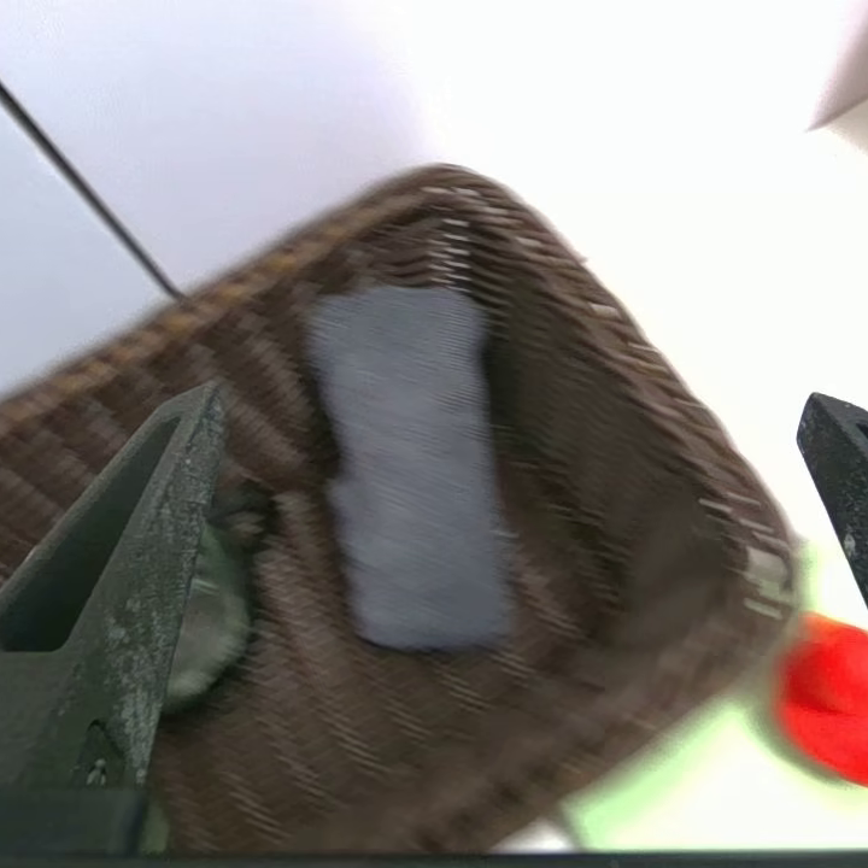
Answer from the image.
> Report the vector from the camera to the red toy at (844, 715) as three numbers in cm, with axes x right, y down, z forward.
12.2, 8.5, 23.9
